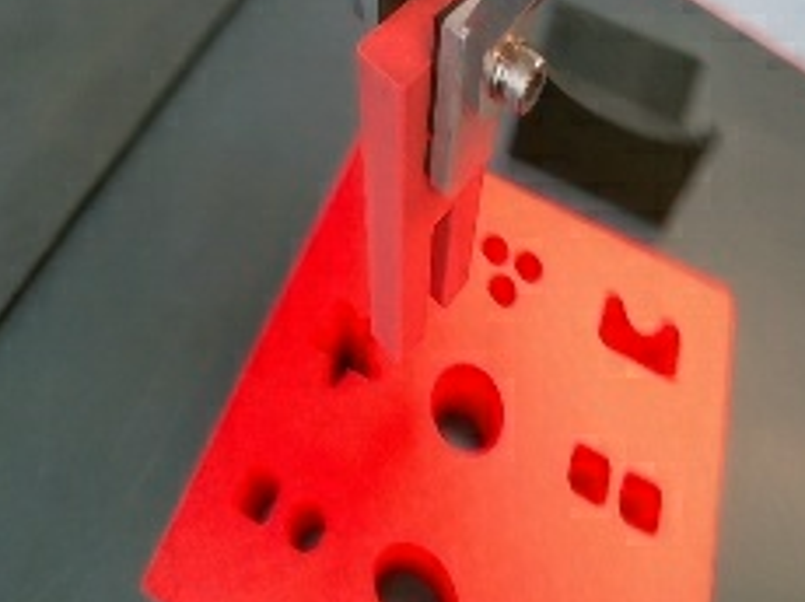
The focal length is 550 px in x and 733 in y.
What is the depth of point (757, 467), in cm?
31.5
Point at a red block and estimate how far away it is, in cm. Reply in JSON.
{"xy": [547, 463], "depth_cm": 26.2}
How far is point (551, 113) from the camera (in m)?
0.369
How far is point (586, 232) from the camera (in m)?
0.320
